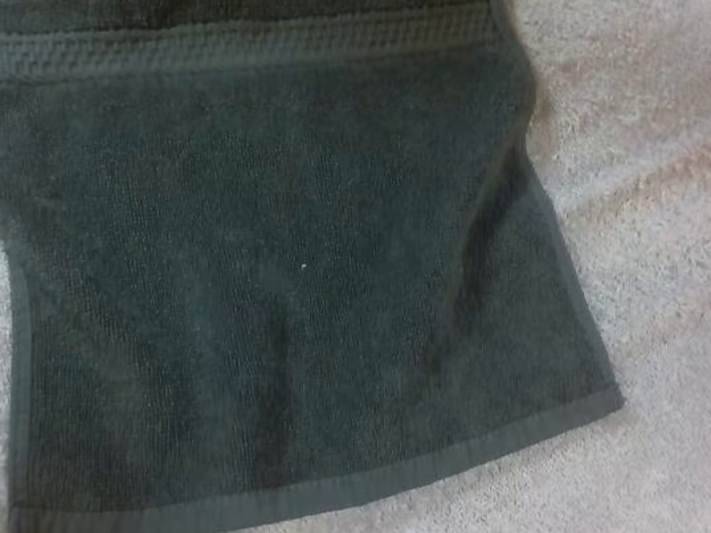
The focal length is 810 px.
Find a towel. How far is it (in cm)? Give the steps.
Position in the image: (272, 269)
Edge pixels: (8, 259), (542, 189)
Size in pixels = √((542 - 8)² + (259 - 189)²) = 539 px
Actual size ≈ 24.9 cm
Depth = focal length · actual size / size in pixels = 810 · 24.9 / 539 = 37.4 cm
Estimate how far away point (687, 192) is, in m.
0.413
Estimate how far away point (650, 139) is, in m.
0.416
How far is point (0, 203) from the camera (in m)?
0.341
